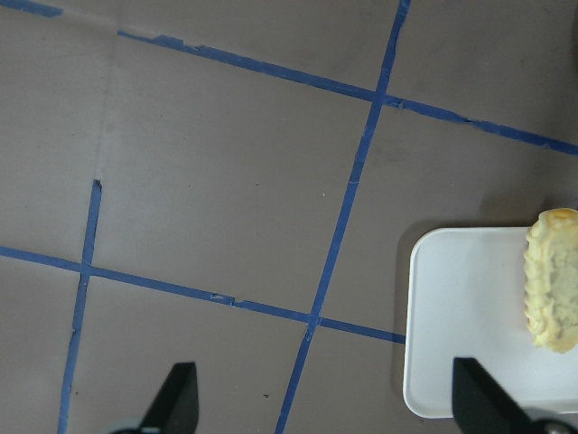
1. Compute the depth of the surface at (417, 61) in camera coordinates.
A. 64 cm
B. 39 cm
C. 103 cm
B
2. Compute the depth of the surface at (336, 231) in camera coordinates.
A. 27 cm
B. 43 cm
B
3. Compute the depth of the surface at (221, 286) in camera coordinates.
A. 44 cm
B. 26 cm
A
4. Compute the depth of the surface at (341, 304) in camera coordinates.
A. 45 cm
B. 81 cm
A
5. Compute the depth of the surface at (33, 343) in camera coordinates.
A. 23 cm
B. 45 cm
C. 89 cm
B
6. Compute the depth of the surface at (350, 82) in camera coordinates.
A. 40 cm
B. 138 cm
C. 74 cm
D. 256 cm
A
